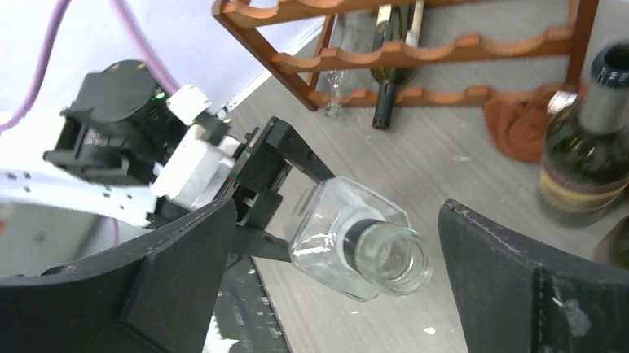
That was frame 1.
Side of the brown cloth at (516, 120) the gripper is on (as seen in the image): left
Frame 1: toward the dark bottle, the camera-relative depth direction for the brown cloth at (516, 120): closer
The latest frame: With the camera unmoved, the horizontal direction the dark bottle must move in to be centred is left.
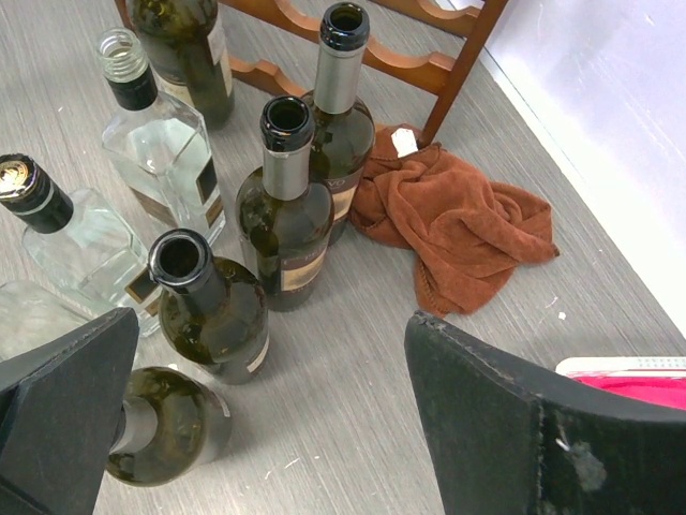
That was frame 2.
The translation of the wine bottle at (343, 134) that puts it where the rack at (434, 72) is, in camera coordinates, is 9.9 cm right, 8.4 cm up and 9.2 cm forward.
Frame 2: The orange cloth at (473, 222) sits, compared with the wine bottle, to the right in the photo.
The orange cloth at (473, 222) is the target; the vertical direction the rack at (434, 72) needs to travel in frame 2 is down.
